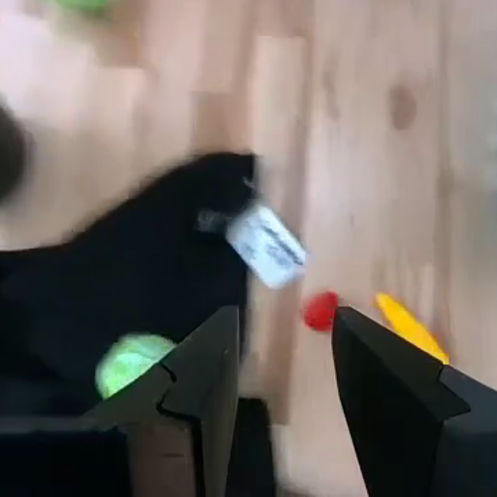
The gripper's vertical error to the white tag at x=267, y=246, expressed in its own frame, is 5 centimetres down.
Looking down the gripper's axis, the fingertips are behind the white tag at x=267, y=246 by 20 centimetres.
